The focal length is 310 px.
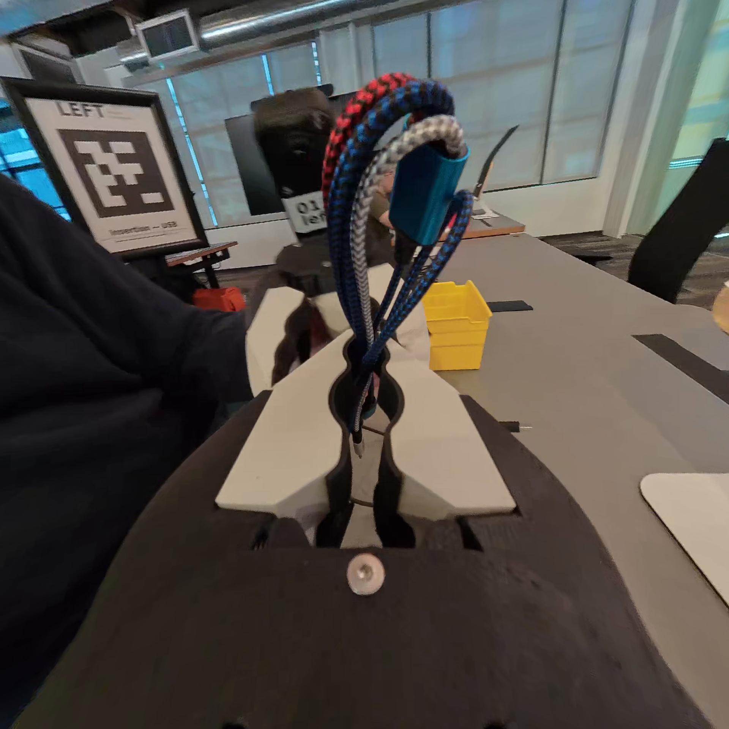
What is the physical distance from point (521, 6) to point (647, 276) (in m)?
4.639

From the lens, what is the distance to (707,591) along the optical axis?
0.225m

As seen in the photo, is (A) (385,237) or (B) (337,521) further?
(B) (337,521)

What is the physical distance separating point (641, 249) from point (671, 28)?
167.57 inches

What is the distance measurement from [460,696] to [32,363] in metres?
0.381

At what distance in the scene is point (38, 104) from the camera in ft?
1.790

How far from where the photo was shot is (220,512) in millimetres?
62

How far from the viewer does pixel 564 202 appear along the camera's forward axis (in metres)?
4.373

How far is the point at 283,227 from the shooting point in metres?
4.669

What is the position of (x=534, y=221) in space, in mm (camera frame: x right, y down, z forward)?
(2519, -2124, 4544)

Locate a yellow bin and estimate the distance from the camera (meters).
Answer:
[455, 327], 0.481 meters

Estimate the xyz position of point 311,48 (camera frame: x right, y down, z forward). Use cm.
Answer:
(-67.7, -406.9, 393.8)

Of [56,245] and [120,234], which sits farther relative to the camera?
[120,234]

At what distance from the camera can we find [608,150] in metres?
4.021

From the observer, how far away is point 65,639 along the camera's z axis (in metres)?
0.264

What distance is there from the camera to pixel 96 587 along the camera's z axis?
0.280 meters

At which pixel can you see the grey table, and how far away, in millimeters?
(572, 394), 439 millimeters

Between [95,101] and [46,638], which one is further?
[95,101]

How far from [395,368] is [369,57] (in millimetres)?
5537
